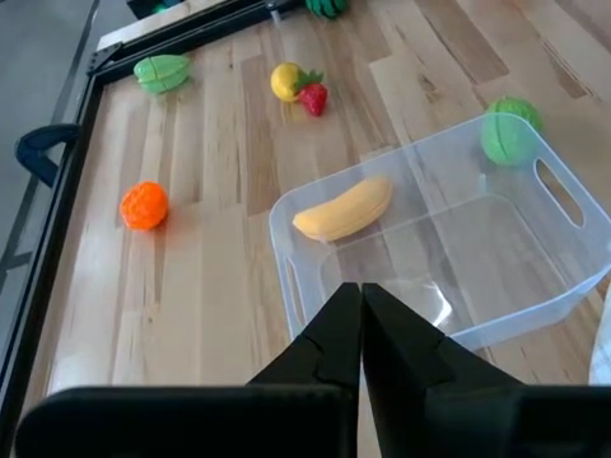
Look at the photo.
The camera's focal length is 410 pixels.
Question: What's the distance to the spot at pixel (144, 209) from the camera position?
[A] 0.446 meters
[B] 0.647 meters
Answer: [A]

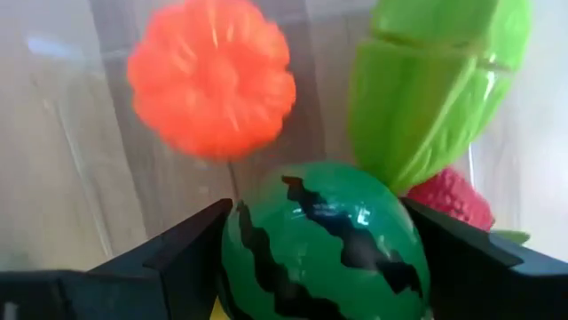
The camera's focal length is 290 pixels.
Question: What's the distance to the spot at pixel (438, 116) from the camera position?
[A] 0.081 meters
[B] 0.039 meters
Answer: [A]

